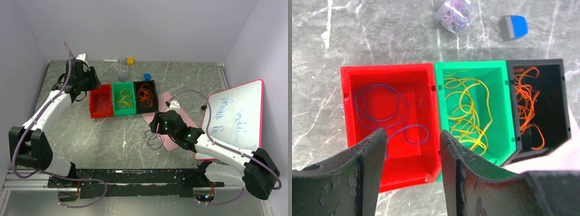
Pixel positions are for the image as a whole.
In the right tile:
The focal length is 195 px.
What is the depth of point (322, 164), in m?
0.080
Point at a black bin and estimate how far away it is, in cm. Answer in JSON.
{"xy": [556, 85], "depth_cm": 34.0}
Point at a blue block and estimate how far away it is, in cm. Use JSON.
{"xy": [514, 25], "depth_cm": 37.7}
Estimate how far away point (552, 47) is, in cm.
43.5
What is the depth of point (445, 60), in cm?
35.7
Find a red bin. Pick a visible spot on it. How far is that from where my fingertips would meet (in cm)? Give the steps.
Where the fingertips would meet: at (412, 132), depth ~ 14.9 cm
Red bin: at (365, 77), depth ~ 25.6 cm
Forward = object depth - fingertip depth = 25.6 - 14.9 = 10.7 cm
Right of the fingertips ~ -6.6 cm
Down from the fingertips ~ -6.0 cm
Straight-line distance = sqrt(forward**2 + right**2 + down**2) = sqrt(10.7**2 + (-6.6)**2 + (-6.0)**2) = 13.9 cm
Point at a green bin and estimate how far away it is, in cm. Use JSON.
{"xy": [496, 74], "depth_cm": 30.8}
